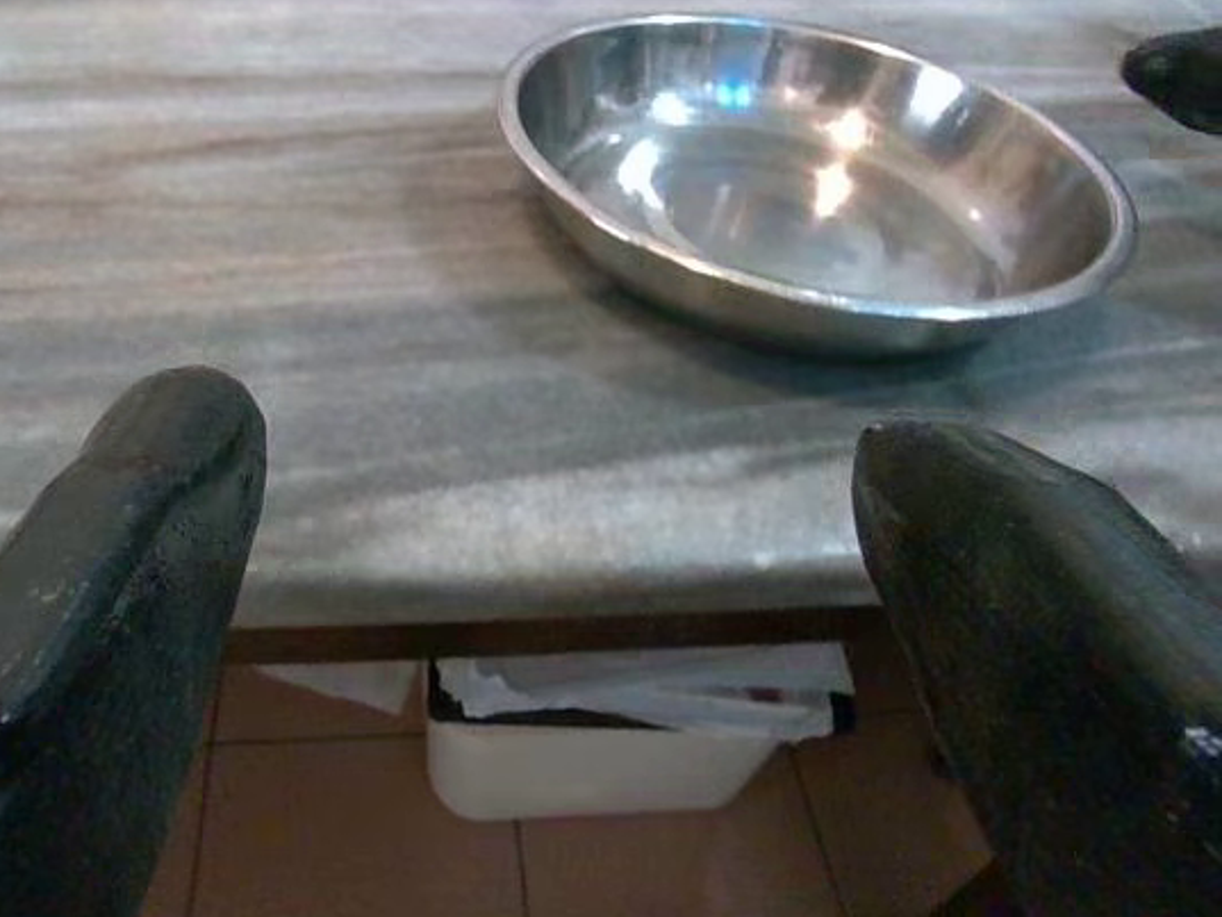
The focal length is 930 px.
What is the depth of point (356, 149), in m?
0.257
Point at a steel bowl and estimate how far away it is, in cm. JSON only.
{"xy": [804, 185], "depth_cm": 25.8}
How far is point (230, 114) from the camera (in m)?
0.266
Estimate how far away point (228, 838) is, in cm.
79.9
